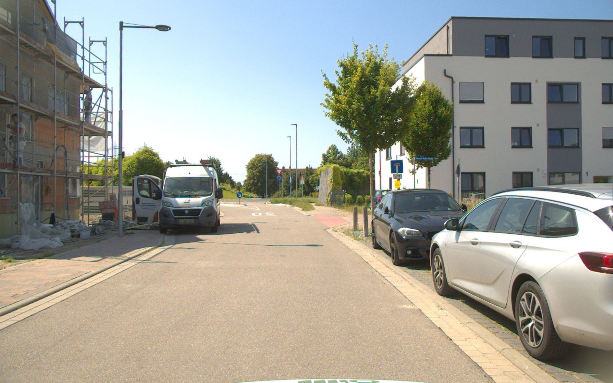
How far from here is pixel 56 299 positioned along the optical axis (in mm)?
7247

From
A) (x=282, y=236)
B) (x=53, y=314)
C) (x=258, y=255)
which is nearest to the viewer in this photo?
(x=53, y=314)

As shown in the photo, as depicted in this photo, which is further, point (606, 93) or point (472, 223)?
point (606, 93)

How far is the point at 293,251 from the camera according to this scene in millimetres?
12819

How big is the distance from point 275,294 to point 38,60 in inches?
644

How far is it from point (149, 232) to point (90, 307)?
12.3 metres

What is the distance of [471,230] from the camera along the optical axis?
6564 millimetres

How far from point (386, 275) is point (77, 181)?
18139 millimetres

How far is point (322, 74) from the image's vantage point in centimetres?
1815

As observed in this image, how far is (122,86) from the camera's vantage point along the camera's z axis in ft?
53.4

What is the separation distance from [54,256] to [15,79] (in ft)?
30.2

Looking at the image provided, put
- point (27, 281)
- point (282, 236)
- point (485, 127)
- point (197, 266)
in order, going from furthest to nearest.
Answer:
point (485, 127), point (282, 236), point (197, 266), point (27, 281)

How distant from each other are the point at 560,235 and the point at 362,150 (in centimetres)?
1355

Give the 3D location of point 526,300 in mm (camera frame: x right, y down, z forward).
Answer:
(2036, 1010, 4878)

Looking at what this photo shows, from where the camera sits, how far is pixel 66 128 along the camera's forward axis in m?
20.9

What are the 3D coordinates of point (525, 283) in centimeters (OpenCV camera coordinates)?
(205, 87, 495)

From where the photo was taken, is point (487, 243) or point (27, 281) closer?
point (487, 243)

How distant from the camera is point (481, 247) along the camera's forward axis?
5862mm

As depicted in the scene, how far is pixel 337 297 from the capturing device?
23.9ft

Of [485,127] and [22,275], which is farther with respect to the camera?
[485,127]

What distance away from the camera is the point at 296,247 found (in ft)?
44.9

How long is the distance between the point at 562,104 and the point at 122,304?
34456 millimetres

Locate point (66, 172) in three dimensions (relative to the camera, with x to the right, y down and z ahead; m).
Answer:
(-9.18, -0.57, 19.32)
